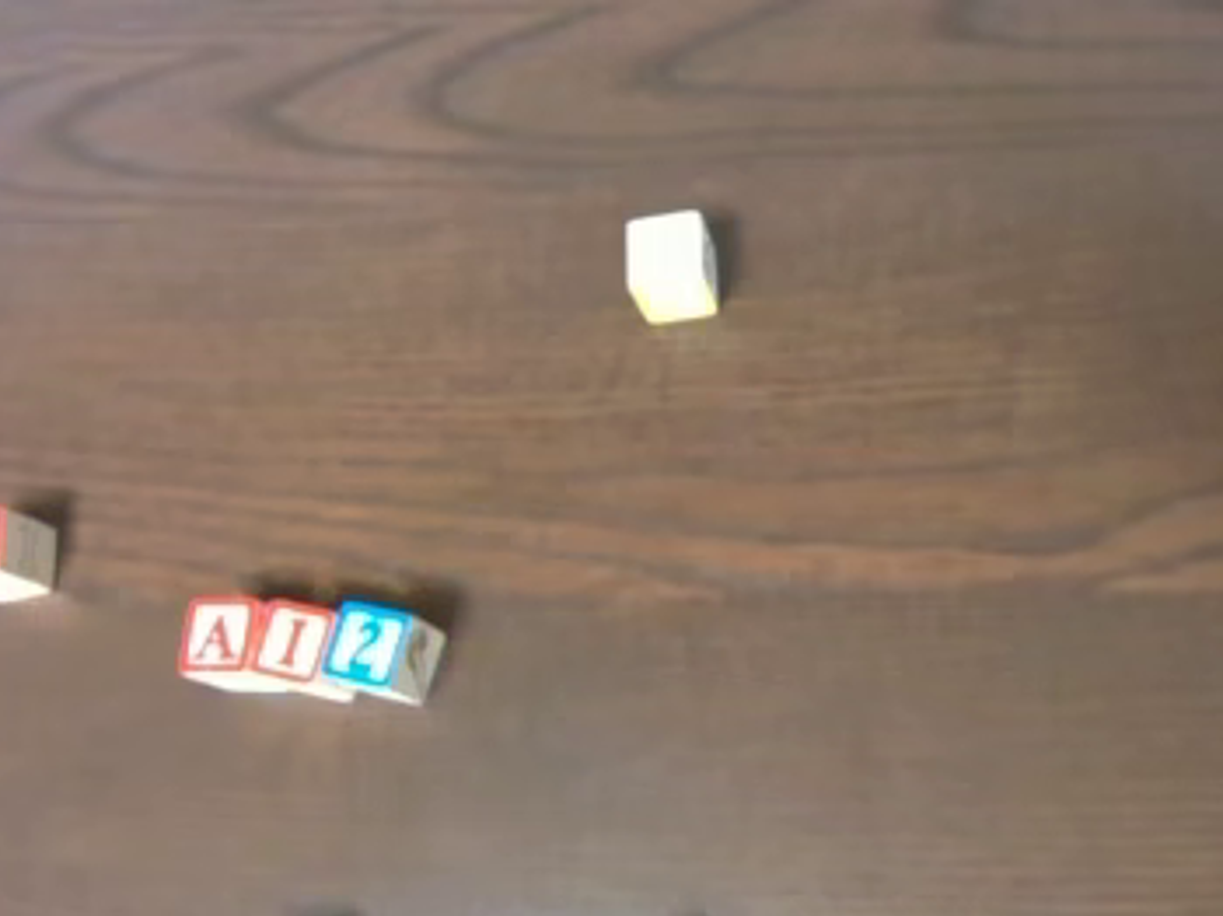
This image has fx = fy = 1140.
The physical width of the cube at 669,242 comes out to 4 cm.
